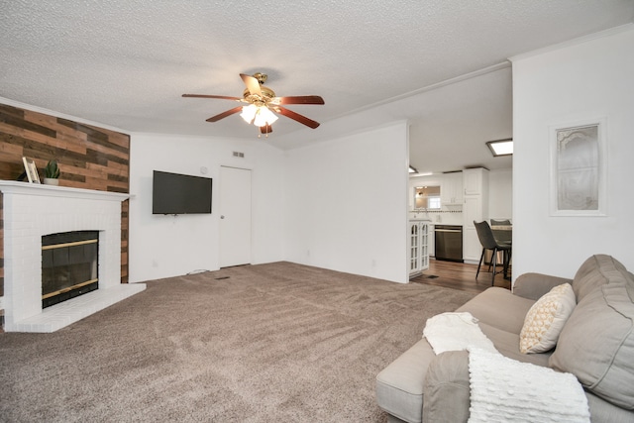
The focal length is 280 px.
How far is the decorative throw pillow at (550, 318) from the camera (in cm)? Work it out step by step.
Opposite edges: (564, 283), (528, 353)
Physical span ≈ 39.1 cm
Span in pixels = √((564 − 528)² + (353 − 283)²) = 79 px
Depth = focal length × physical span ÷ span in pixels = 280 × 39.1 ÷ 79 = 138.6 cm
